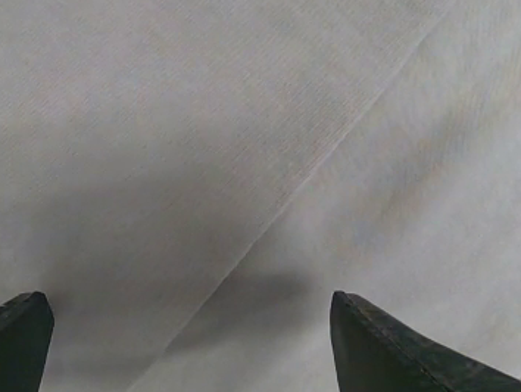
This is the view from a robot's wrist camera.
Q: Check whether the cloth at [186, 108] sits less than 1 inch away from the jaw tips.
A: no
